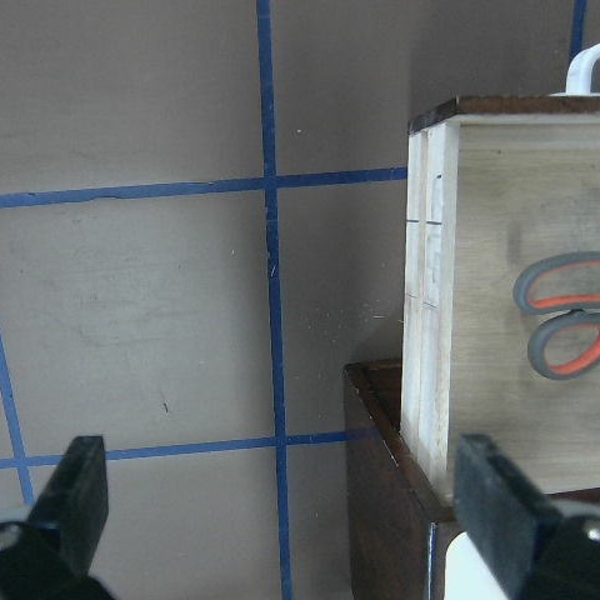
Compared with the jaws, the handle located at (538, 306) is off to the right.
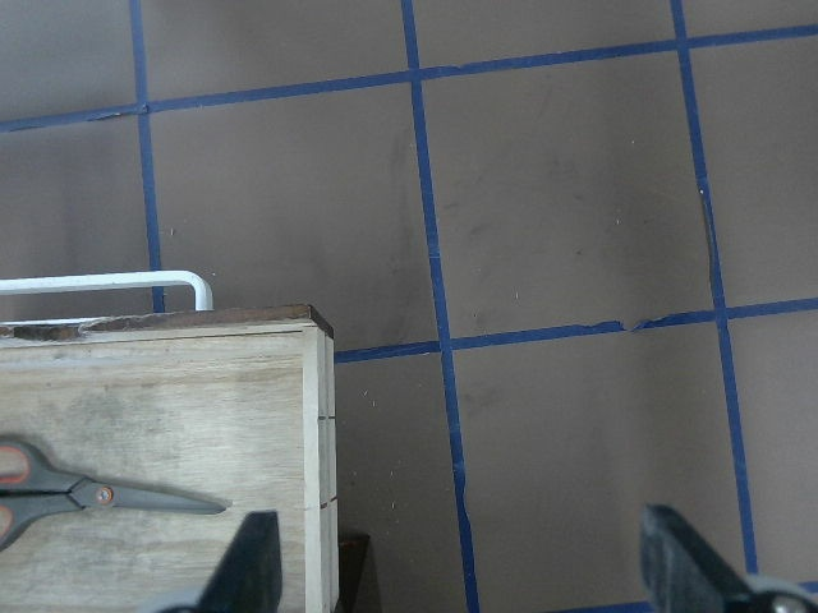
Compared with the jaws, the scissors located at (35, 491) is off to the left.
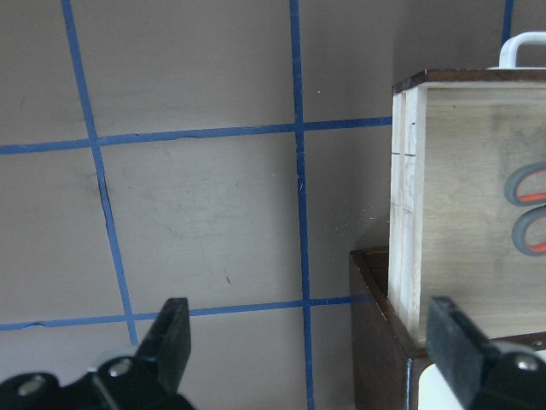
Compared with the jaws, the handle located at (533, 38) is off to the right.
